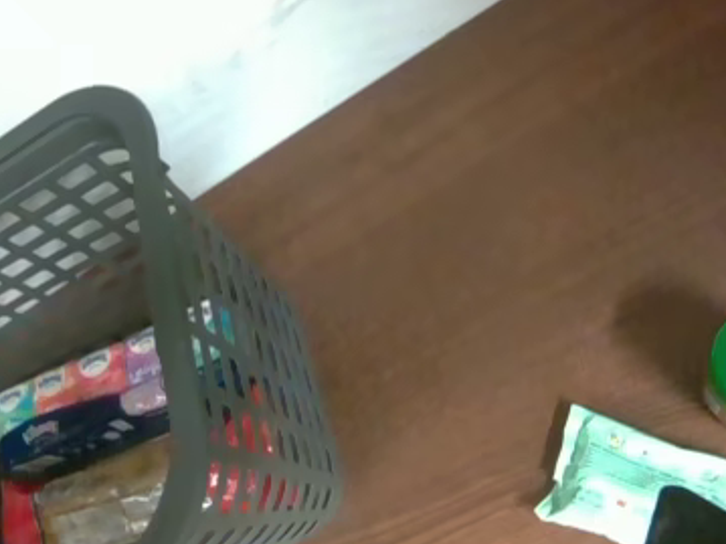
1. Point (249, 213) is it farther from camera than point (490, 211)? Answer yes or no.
Yes.
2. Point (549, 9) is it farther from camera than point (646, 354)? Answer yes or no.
Yes.
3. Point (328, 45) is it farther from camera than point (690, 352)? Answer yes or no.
Yes.
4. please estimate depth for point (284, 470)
39.6 centimetres, roughly.
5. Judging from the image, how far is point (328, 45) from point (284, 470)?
Roughly 39.9 centimetres in a straight line.
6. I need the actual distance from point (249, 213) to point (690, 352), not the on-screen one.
~41.9 centimetres
